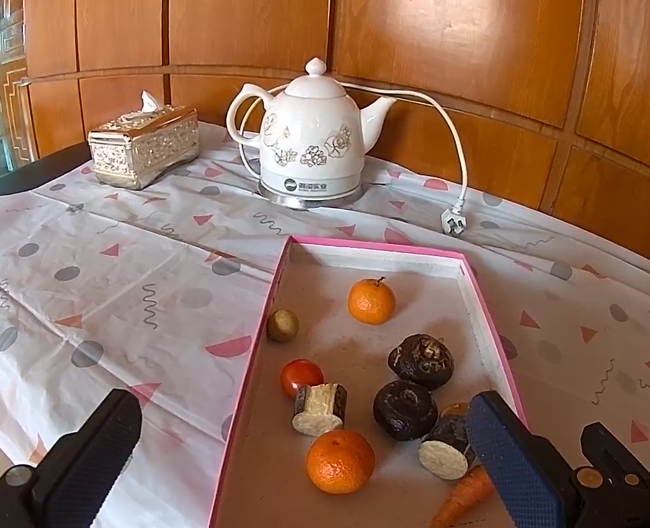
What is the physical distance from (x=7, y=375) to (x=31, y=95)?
1230mm

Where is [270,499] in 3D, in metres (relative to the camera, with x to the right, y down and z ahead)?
(-0.030, 0.136, 0.194)

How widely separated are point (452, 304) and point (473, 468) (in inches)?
7.16

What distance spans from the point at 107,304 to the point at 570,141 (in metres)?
0.624

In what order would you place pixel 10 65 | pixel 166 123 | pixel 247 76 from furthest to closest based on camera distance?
pixel 10 65 > pixel 247 76 > pixel 166 123

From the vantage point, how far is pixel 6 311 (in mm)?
293

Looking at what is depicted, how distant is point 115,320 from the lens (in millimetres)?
309

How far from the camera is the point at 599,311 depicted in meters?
0.383

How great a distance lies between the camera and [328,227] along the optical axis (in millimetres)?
469

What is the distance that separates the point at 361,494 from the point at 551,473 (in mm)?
167

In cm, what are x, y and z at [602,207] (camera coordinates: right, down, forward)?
(42.4, -8.9, 48.2)

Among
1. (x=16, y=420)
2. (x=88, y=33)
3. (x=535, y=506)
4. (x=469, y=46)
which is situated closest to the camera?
(x=535, y=506)

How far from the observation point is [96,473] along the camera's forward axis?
69 mm

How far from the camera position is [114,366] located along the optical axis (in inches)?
10.38

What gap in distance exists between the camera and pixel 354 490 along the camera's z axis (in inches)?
7.40

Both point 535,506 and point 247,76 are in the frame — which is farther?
point 247,76

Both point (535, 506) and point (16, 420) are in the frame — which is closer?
point (535, 506)

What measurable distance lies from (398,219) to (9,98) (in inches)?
99.60

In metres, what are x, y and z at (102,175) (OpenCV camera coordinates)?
(-0.365, -0.151, 0.559)

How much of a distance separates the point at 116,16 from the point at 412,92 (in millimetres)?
707

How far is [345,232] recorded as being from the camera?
0.461 m

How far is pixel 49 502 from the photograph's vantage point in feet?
0.164

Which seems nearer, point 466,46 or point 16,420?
point 16,420
